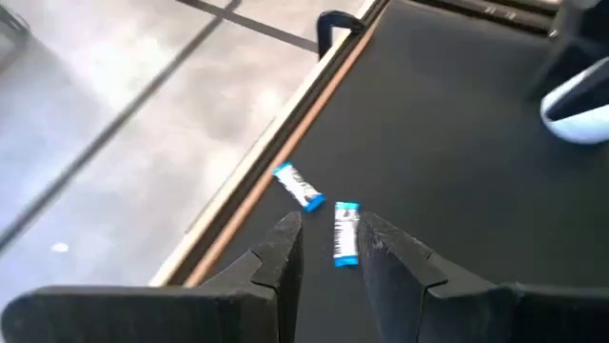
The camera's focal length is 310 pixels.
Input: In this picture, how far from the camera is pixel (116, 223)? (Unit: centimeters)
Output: 147.1
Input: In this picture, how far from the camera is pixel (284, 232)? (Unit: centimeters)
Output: 8.5
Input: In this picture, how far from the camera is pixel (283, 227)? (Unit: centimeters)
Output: 9.0
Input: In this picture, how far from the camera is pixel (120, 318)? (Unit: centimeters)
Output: 3.4
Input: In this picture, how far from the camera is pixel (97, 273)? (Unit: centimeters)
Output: 137.0
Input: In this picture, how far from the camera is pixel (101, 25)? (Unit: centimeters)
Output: 215.4
